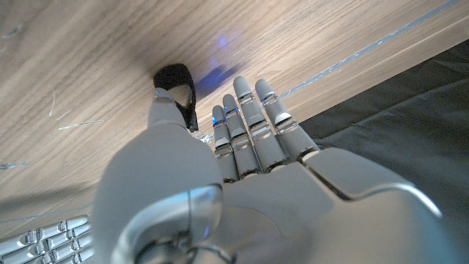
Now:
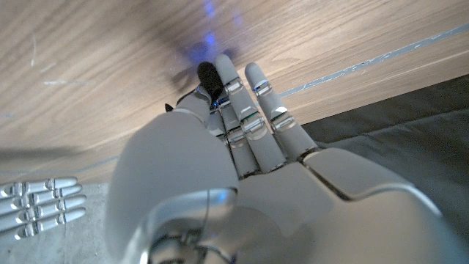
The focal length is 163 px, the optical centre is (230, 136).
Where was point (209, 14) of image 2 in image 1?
[198, 50]
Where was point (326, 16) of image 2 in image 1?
[296, 34]
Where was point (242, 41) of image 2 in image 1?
[229, 65]
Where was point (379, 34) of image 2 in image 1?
[345, 39]
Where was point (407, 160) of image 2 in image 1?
[397, 143]
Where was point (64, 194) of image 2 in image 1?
[77, 234]
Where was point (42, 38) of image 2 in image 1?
[61, 92]
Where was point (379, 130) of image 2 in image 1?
[366, 118]
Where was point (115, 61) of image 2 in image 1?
[121, 100]
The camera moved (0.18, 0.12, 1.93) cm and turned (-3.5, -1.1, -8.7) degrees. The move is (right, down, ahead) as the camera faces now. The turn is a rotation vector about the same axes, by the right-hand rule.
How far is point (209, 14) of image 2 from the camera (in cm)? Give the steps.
Same point in image 1: (198, 50)
Lens distortion: small, but non-square pixels can throw off triangulation
Depth by eye ≈ 12.2 cm
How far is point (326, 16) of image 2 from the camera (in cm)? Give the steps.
Same point in image 1: (296, 34)
Lens distortion: small, but non-square pixels can throw off triangulation
Depth by eye ≈ 14.8 cm
